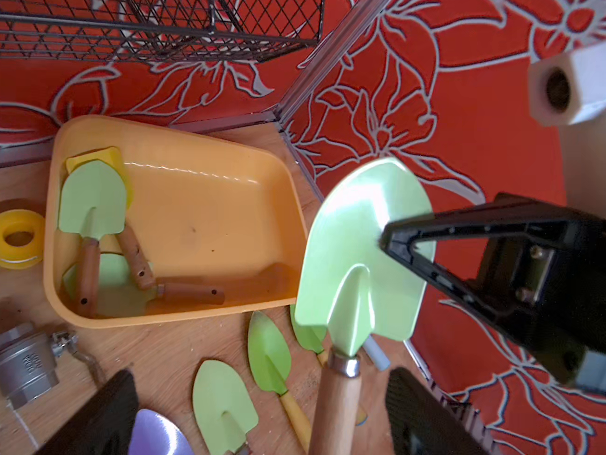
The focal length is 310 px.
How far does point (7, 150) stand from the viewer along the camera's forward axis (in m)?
0.35

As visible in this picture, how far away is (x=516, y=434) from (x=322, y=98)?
2.454 feet

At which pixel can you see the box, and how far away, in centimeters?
(208, 226), 48.1 centimeters

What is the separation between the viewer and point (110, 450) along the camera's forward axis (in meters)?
0.08

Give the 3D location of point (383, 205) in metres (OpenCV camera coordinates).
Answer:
(0.046, -0.013, 0.193)

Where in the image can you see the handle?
[331,419]

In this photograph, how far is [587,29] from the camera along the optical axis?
45.8 centimetres

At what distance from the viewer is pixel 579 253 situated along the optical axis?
0.600ft

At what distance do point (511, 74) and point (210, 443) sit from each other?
64.0cm

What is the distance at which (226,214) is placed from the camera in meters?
0.51

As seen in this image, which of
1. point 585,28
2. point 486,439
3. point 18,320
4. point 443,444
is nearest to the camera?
point 443,444

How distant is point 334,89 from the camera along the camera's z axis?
683 millimetres

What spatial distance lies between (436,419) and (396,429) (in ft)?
0.06

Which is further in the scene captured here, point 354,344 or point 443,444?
point 354,344

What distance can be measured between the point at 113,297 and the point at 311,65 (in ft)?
1.86

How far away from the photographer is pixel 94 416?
7.3 cm

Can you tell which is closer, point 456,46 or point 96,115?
point 96,115

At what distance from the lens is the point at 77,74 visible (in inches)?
13.07

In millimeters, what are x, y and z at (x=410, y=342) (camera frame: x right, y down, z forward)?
(235, 241, 769)
